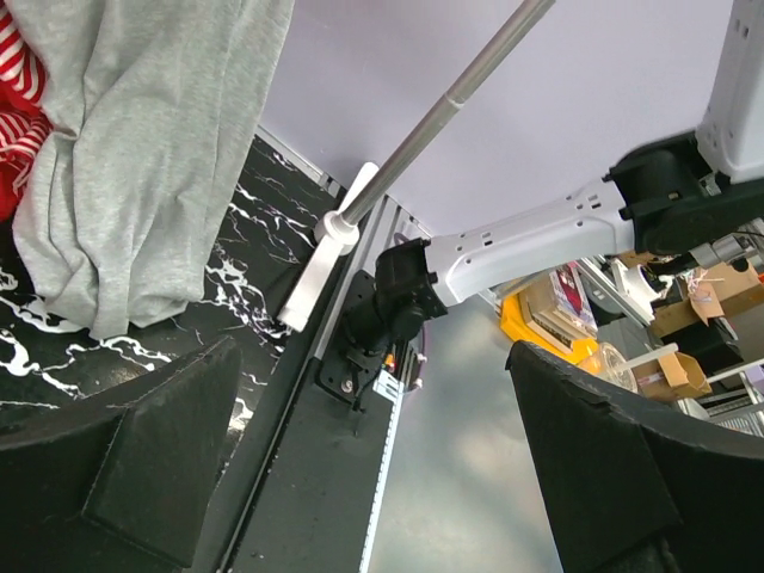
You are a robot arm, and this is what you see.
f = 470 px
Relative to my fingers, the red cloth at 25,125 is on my left.
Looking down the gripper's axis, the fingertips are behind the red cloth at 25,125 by 27.5 centimeters.
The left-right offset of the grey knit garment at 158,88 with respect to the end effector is 19.0 centimeters to the left.
